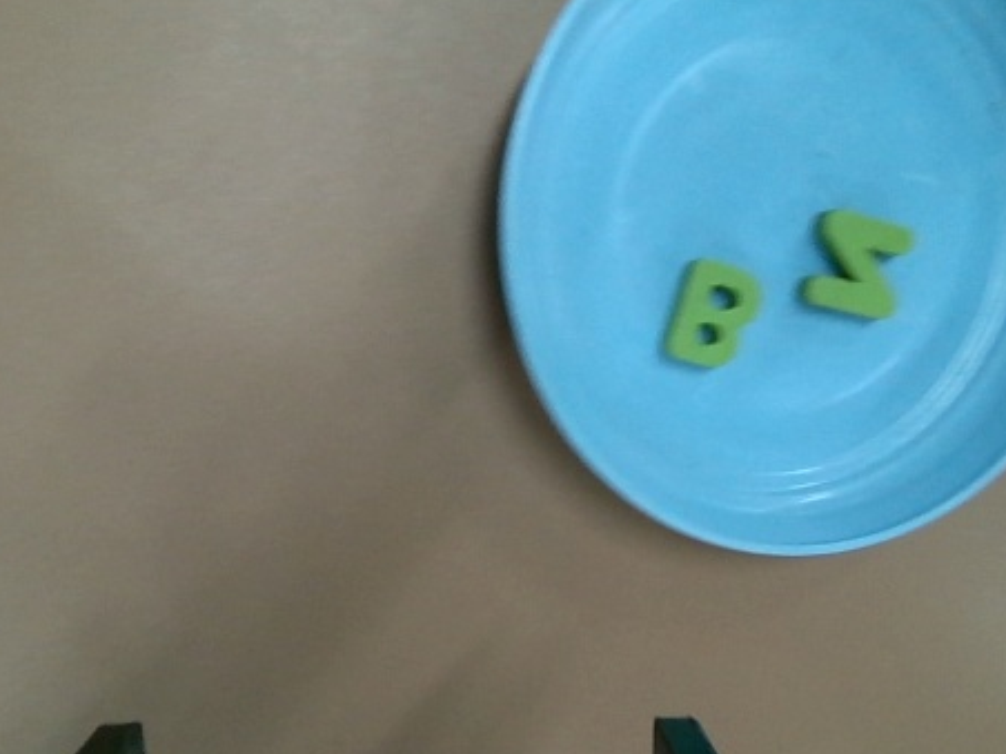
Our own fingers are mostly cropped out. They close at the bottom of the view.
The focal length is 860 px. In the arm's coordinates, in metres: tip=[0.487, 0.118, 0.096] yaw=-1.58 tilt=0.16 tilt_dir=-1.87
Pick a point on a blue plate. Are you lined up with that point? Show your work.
Blue plate: pixel (809, 87)
Spot straight below the gripper: (365, 566)
Error right in the picture: about 0.139 m
Error up in the picture: about 0.143 m
Picture right, in the arm's axes = (cos(yaw), sin(yaw)) = (cos(-1.58), sin(-1.58)) = (-0.009, -1.000)
Picture up, in the arm's axes = (-sin(yaw), cos(yaw)) = (1.000, -0.009)
Move = error right * picture right + error up * picture up = 0.139 * (-0.009, -1.000) + 0.143 * (1.000, -0.009) = (0.142, -0.140) m
Goal = tip + move = (0.487, 0.118) + (0.142, -0.140) = (0.629, -0.022) m
Length of the move = sqrt(0.142^2 + (-0.140)^2) = 0.199 m
Lined up (within 0.02 m)? 0.199 >= 0.02, so no
